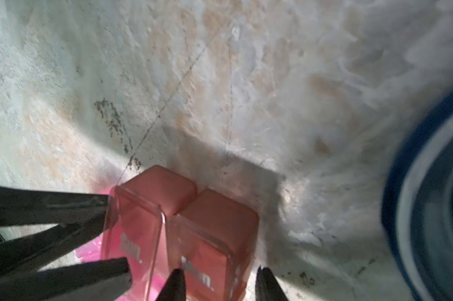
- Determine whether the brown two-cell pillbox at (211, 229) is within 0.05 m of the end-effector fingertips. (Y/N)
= Y.
